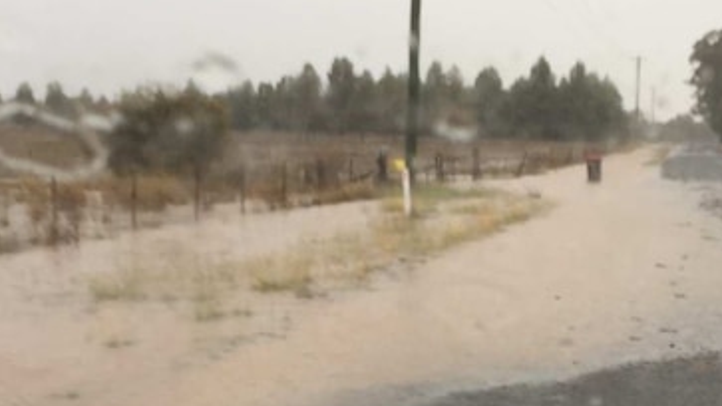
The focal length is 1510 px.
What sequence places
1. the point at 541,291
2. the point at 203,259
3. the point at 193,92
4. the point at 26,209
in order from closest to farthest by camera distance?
the point at 541,291 < the point at 203,259 < the point at 26,209 < the point at 193,92

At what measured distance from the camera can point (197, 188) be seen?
29678 mm

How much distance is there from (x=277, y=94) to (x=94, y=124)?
4.83m

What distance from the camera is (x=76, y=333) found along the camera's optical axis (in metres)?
13.7

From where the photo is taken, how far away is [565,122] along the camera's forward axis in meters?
66.7

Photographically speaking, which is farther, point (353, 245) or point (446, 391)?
point (353, 245)

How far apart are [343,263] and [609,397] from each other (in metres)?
10.2

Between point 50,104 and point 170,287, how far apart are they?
10955 mm

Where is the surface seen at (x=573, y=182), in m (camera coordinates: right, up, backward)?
(7.49, 0.74, -52.72)

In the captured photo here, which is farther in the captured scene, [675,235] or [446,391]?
[675,235]

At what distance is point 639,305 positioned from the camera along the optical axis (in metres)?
15.6

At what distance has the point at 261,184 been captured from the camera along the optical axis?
3563 centimetres

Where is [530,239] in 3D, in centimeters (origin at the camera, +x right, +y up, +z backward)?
(283, -62, -2511)

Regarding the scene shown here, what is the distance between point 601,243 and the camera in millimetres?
24256

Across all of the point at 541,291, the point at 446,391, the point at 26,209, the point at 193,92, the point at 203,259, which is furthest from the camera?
the point at 193,92

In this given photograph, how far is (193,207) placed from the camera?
29390mm

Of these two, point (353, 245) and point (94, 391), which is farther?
point (353, 245)

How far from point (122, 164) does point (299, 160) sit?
6505 mm

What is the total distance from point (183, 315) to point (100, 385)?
380cm

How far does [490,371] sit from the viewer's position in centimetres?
1121

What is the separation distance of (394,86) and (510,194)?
4.43m

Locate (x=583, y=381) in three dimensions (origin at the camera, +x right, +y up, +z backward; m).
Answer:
(1.59, -1.27, -10.64)

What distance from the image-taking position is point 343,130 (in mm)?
39740
